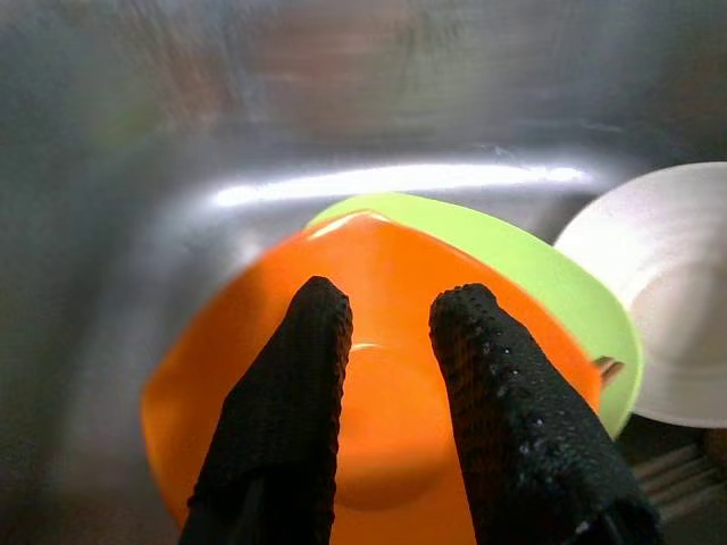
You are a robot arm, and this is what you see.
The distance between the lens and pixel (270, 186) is 13.7 inches.
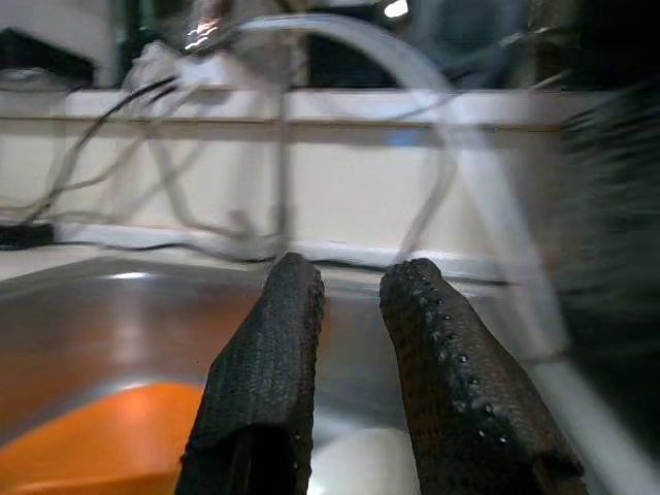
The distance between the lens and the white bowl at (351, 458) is 14.6 inches.
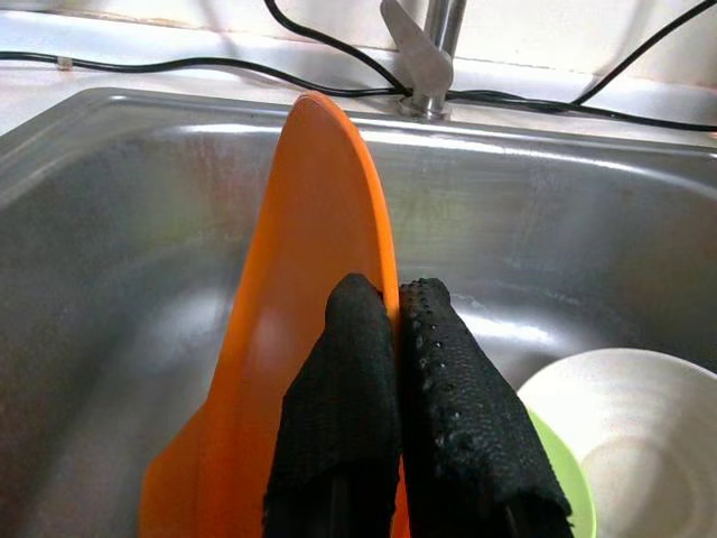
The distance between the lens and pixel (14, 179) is 8.7 inches.
